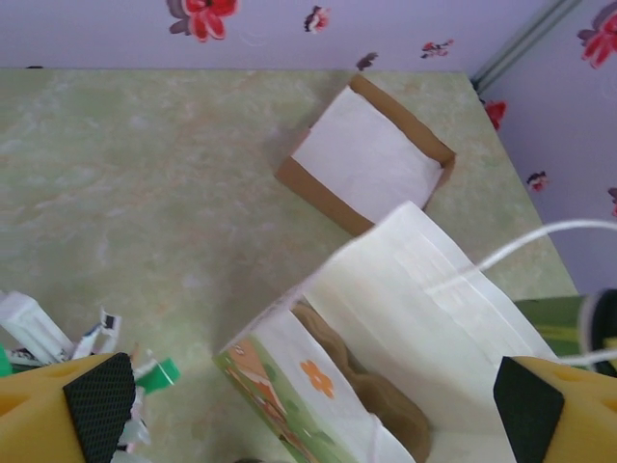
1. In a straight line, how far is the bag at (x=434, y=346) from the fingertips?
1: 18.6 cm
2: 26.2 cm
3: 36.8 cm
2
